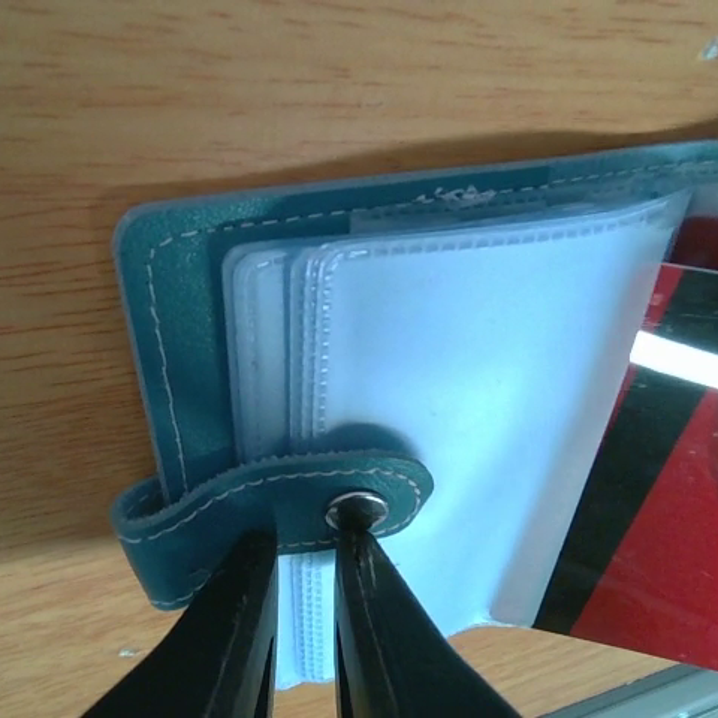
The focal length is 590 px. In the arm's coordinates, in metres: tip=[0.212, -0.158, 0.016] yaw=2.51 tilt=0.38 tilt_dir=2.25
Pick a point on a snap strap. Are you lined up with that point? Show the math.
Snap strap: at (178, 542)
Going straight down, the gripper lands at: (305, 562)
Error right in the picture ≈ -0.019 m
Error up in the picture ≈ 0.011 m
Picture right, in the arm's axes = (cos(yaw), sin(yaw)) = (cos(2.51), sin(2.51)) = (-0.807, 0.590)
Picture up, in the arm's axes = (-sin(yaw), cos(yaw)) = (-0.590, -0.807)
Move = error right × picture right + error up × picture up = -0.019 × (-0.807, 0.590) + 0.011 × (-0.590, -0.807) = (0.009, -0.020) m
New position = tip + move = (0.212, -0.158) + (0.009, -0.020) = (0.221, -0.178) m
Length of the move = √(0.009² + (-0.020)²) = 0.022 m
Lined up (within 0.02 m)? 0.022 ≥ 0.02, so no
